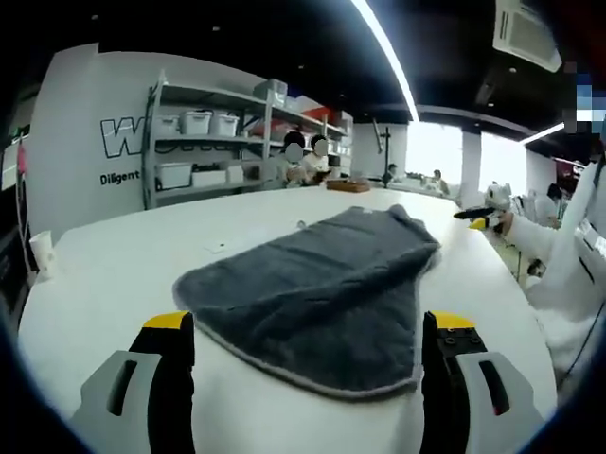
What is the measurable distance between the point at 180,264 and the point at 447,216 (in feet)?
3.441

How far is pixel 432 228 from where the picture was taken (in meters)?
0.590

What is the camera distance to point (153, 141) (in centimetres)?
129.9

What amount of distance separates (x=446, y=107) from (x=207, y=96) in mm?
5579

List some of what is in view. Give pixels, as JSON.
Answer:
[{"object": "paper cup", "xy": [40, 253]}, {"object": "white table", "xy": [104, 284]}, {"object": "white sleeve", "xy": [536, 237]}, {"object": "dark grey towel", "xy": [312, 284]}]

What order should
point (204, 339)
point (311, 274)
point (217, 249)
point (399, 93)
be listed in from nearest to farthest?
point (204, 339)
point (311, 274)
point (217, 249)
point (399, 93)

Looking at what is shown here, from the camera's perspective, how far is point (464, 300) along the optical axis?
0.217 metres

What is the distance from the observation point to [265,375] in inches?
4.97

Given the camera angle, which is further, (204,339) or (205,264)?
(205,264)

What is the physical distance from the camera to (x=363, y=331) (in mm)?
178

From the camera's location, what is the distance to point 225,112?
246.4 cm

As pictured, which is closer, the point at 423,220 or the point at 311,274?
the point at 311,274

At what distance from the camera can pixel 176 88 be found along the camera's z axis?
4.384 feet

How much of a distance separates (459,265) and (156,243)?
2.177ft

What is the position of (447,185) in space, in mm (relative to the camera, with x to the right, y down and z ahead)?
(3479, -1047, 4036)

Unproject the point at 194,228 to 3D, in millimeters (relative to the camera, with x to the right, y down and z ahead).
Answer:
(-308, 1, 488)

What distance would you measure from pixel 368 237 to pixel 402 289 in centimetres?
21.1

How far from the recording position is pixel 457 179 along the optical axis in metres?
4.607
